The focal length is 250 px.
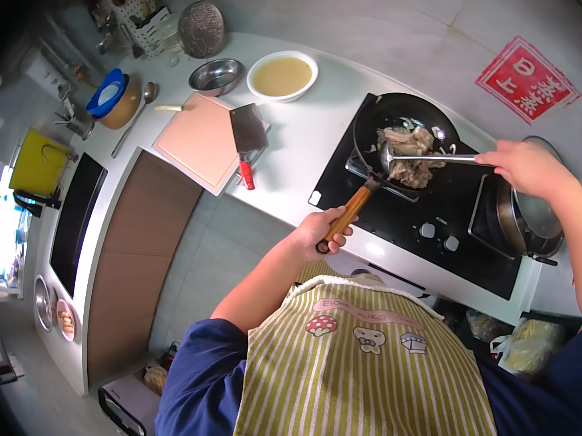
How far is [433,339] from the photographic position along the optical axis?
9.73 inches

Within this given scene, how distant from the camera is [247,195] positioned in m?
0.72

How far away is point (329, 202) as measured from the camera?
2.333ft

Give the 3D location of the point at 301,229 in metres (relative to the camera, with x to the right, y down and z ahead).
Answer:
(0.019, 0.021, 0.448)

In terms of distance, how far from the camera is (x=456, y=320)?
40.80 inches

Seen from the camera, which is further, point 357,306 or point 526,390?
point 357,306

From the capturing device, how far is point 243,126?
0.72 metres

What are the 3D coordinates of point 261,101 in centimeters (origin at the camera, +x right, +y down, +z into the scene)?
(-11.1, -38.3, 74.8)

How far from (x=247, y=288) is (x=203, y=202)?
1.29 m

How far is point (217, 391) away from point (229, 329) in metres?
0.15

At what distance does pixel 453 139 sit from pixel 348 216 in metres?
0.41

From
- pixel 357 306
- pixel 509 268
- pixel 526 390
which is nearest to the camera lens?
pixel 526 390

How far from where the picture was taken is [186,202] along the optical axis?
1506 mm

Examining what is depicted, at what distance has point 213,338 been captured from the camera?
32.7 centimetres

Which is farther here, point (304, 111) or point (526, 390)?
point (304, 111)

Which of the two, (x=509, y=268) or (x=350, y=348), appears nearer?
(x=350, y=348)

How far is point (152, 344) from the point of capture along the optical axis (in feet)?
4.52

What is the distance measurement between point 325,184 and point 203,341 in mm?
528

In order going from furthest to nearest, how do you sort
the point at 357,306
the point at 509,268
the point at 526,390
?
the point at 509,268 > the point at 357,306 > the point at 526,390

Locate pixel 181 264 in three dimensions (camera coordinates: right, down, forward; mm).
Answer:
(-751, 297, 1513)

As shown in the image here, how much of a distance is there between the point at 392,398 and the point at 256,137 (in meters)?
0.71

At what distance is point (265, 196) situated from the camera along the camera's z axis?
0.71 meters

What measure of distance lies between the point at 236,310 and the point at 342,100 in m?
0.71
